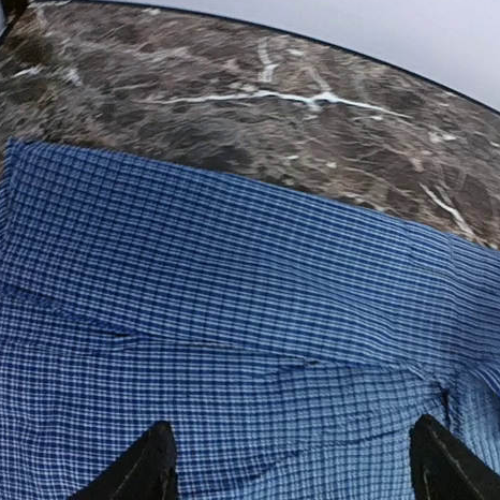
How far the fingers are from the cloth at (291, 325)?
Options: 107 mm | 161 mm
161 mm
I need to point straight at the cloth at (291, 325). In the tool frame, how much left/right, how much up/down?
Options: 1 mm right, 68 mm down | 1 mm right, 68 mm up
1 mm right, 68 mm down
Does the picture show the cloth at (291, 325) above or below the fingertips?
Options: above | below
above
